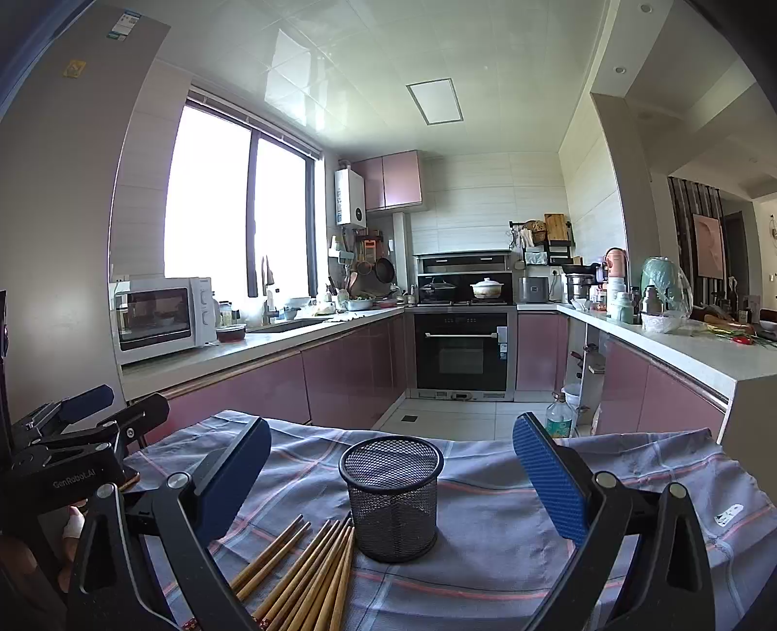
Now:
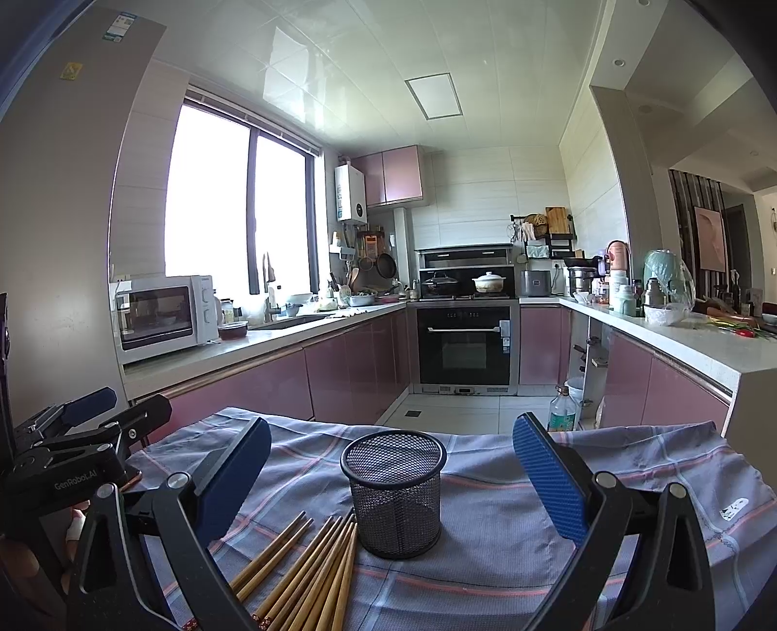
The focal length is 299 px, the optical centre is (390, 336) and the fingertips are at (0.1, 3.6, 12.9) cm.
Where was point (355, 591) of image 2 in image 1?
[352, 594]
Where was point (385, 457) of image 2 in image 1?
[382, 462]
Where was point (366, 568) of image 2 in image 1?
[363, 571]
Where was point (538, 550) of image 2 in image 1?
[533, 554]
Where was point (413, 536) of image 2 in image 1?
[409, 540]
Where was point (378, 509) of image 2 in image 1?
[375, 513]
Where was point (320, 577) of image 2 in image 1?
[317, 580]
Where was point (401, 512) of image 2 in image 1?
[398, 517]
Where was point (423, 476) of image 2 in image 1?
[420, 482]
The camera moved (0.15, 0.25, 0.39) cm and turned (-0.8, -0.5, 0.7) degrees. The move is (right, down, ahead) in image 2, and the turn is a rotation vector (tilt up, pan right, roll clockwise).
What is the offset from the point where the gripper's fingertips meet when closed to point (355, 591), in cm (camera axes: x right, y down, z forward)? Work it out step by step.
Match in image 1: (352, 594)
Lens distortion: too large to triangulate
Depth by eye ~ 17.9 cm
Right of the camera ~ -2.9 cm
Down from the camera ~ 21.3 cm
Offset = (right, down, depth) - fingertips = (-2.9, 21.3, 17.9) - (0.1, 3.6, 12.9) = (-3.0, 17.7, 5.0) cm
If I closed now, would that point be between the fingertips? no
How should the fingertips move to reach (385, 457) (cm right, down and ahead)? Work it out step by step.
Match in image 1: (382, 462)
Lens distortion: small
With the camera's turn undone = (382, 462) rotated by (0.8, 0.5, -0.7) degrees = (386, 457)
Shift in x = 386 - 385 = 1 px, too small to triangulate
Depth by eye ~ 26.8 cm
Right of the camera ~ -0.5 cm
Down from the camera ~ 11.6 cm
Offset = (right, down, depth) - fingertips = (-0.5, 11.6, 26.8) - (0.1, 3.6, 12.9) = (-0.6, 8.0, 13.9) cm
If I closed now, would that point be between the fingertips? no
